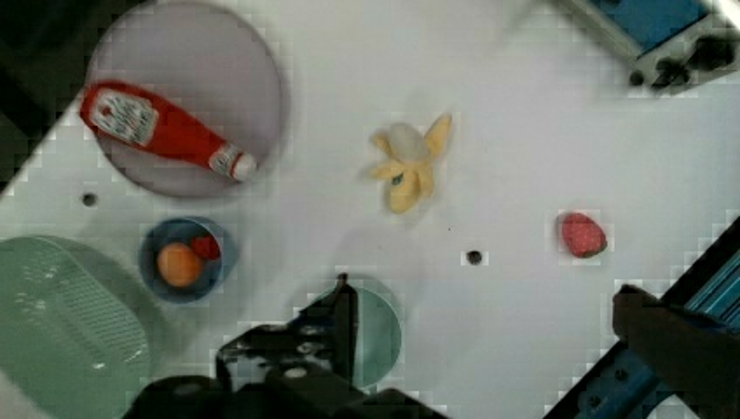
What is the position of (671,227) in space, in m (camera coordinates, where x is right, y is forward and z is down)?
(0.282, 0.527, 0.025)

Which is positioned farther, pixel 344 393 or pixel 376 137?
pixel 376 137

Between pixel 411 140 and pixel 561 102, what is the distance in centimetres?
15.0

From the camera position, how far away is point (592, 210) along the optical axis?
52.5 cm

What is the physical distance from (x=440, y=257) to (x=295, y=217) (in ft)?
0.477

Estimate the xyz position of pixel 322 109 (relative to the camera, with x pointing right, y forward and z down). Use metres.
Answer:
(-0.056, 0.517, -0.089)

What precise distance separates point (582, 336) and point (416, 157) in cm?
23.7

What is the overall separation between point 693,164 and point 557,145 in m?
0.135

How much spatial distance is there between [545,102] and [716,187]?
0.188 metres

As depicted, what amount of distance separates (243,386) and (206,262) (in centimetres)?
43.2

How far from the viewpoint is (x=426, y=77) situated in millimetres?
518

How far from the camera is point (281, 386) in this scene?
0.317 ft

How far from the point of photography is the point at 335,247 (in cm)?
52.0

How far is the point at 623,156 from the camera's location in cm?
52.5

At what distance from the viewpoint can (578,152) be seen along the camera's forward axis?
52.4 cm

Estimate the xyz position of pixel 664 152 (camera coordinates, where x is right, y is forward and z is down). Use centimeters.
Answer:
(27.5, 52.7, -4.8)

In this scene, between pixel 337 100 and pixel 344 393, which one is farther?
pixel 337 100

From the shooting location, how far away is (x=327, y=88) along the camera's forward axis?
1.694ft

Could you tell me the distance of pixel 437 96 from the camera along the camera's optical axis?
0.519 m

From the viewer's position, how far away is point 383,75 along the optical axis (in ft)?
1.695
